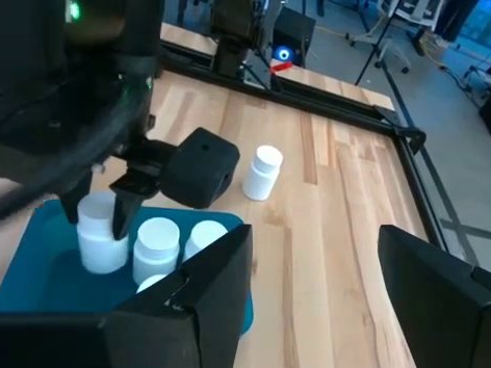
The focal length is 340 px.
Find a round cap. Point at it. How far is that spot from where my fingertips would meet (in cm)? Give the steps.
Where the fingertips would meet: pixel (324, 242), depth ≈ 10.9 cm
Round cap: pixel (268, 159), depth ≈ 43.2 cm
Forward = object depth - fingertip depth = 43.2 - 10.9 = 32.3 cm
Right of the fingertips ≈ -3.9 cm
Down from the fingertips ≈ -5.1 cm
Straight-line distance = √(forward² + right² + down²) = √(32.3² + (-3.9)² + (-5.1)²) = 32.9 cm
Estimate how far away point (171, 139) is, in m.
0.498
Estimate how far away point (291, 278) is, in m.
0.405
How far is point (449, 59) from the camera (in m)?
4.302
